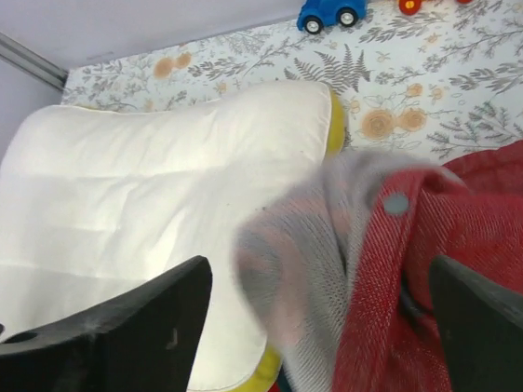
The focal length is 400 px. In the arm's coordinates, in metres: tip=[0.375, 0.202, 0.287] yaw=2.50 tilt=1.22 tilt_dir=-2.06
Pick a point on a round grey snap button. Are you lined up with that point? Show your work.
Round grey snap button: at (397, 209)
Going straight down, the gripper lands at: (366, 286)
Error right in the picture: about 0.017 m
Error up in the picture: about 0.043 m
Picture right, in the arm's axes = (cos(yaw), sin(yaw)) = (cos(2.50), sin(2.50)) = (-0.801, 0.598)
Picture up, in the arm's axes = (-sin(yaw), cos(yaw)) = (-0.598, -0.801)
Move = error right * picture right + error up * picture up = 0.017 * (-0.801, 0.598) + 0.043 * (-0.598, -0.801) = (-0.039, -0.024) m
New position = tip + move = (0.375, 0.202) + (-0.039, -0.024) = (0.336, 0.178) m
Length of the move = sqrt((-0.039)^2 + (-0.024)^2) = 0.046 m
Lined up (within 0.02 m)? 0.046 >= 0.02, so no
